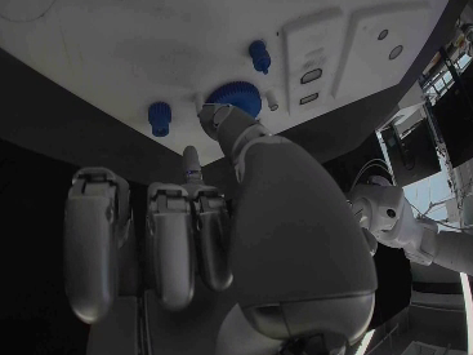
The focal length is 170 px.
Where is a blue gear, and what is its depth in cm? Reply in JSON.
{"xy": [244, 96], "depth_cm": 15.5}
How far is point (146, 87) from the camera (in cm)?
12.4
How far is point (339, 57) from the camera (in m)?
0.14
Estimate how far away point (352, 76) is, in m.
0.17
